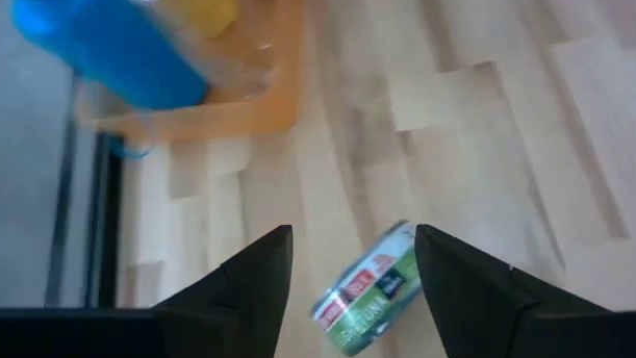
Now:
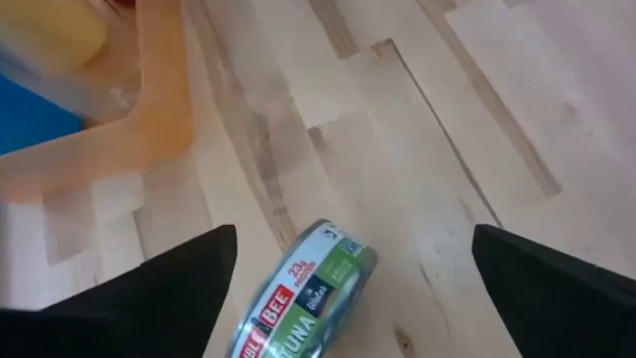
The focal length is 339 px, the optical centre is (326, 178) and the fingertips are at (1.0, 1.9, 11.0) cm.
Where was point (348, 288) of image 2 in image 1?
[417, 283]
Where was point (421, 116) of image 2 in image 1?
[507, 141]
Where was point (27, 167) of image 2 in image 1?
[169, 121]
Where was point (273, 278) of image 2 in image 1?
[360, 262]
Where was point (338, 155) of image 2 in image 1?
[423, 161]
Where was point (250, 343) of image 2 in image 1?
[333, 306]
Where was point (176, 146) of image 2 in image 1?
[281, 125]
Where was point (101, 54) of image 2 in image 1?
[229, 30]
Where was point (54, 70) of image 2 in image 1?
[194, 39]
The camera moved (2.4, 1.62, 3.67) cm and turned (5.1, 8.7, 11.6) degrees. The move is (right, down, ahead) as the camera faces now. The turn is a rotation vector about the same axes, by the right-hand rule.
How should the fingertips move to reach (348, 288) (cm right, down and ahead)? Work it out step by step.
Same point in image 1: (417, 283)
Lens distortion: small
Without the rotation = (417, 283) rotated by (-5.1, -8.7, -11.6) degrees = (388, 297)
Parallax in x = 388 - 348 = 40 px
Pixels from centre = 388 - 326 = 62 px
Depth = (focal length · move right - pixels from centre · move ahead) / parallax = (339 · 2.4 - 62 · 3.67) / 40 = (813.6 - 227.54) / 40 = 586.06 / 40 = 14.7 cm
Right of the camera = (x - centre x) · depth / focal length = (348 - 326) · 14.7 / 339 = 1.0 cm
Down from the camera = (y - centre y) · depth / focal length = (288 - 178) · 14.7 / 339 = 4.8 cm
From the fingertips = (right, down, depth) - fingertips = (1.0, 4.8, 14.7) - (1.0, 1.9, 11.0) = (0.0, 2.9, 3.7) cm
Between the fingers? no
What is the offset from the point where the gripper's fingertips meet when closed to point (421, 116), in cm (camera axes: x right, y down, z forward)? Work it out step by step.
Same point in image 1: (507, 141)
Lens distortion: small
Without the rotation = (507, 141) rotated by (-5.1, -8.7, -11.6) degrees = (437, 144)
Parallax in y = 144 - 116 = 28 px
Pixels from centre = 144 - 178 = -34 px
Depth = (focal length · move down - pixels from centre · move ahead) / parallax = (339 · 1.62 - (-34) · 3.67) / 28 = (549.18 - (-124.78)) / 28 = 673.96 / 28 = 24.1 cm
Right of the camera = (x - centre x) · depth / focal length = (421 - 326) · 24.1 / 339 = 6.8 cm
Down from the camera = (y - centre y) · depth / focal length = (116 - 178) · 24.1 / 339 = -4.4 cm
From the fingertips = (right, down, depth) - fingertips = (6.8, -4.4, 24.1) - (1.0, 1.9, 11.0) = (5.8, -6.3, 13.1) cm
Between the fingers? no
